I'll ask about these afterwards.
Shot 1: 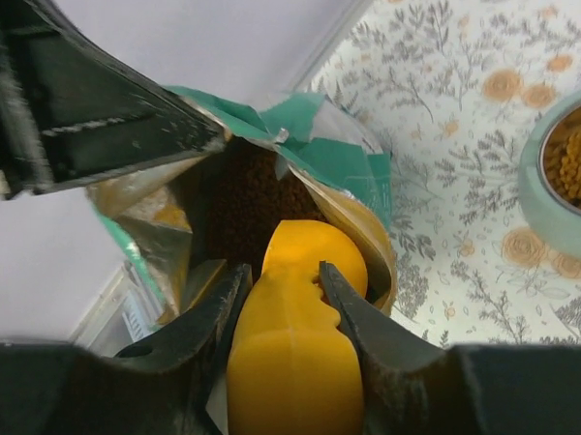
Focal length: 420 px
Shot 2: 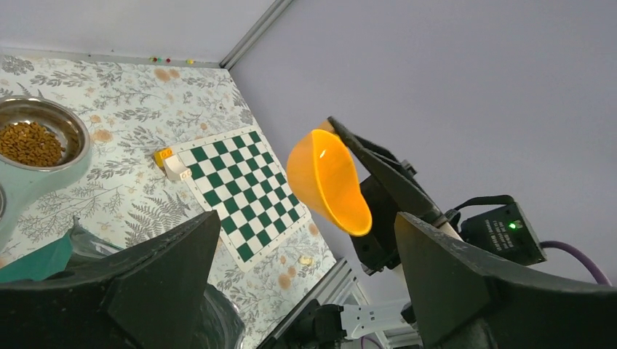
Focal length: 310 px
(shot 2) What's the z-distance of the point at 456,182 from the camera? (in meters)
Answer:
I'd estimate 0.785 meters.
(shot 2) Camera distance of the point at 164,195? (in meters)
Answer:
The point at 164,195 sits about 0.650 meters away.
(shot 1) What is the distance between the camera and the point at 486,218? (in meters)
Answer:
About 0.425 meters.
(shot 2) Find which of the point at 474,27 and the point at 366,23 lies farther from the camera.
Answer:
The farther one is the point at 366,23.
